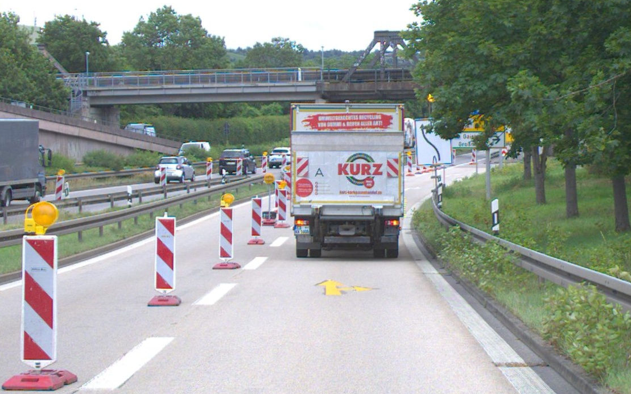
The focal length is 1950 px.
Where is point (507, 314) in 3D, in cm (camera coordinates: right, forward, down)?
(258, 2602, 156)

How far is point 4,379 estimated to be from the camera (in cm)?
1700

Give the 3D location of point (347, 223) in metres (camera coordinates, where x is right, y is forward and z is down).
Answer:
(0.73, 43.63, 0.58)

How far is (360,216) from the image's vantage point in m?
43.1

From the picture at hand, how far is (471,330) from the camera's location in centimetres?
2326

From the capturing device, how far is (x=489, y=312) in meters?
26.6

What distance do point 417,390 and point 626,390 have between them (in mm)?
2267

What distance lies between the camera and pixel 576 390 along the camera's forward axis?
1631 cm

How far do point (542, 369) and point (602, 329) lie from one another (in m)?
2.32

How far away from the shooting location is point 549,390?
1631 centimetres

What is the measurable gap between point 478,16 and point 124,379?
30.3 metres

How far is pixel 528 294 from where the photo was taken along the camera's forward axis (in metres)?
26.6

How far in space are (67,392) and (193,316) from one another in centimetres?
956

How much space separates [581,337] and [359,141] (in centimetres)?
2504

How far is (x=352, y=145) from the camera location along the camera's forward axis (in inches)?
1694

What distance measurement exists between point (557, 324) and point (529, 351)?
55cm

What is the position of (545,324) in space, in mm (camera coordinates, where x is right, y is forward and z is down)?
(2541, 21453, 1403)

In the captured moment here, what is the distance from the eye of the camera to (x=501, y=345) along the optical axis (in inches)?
830
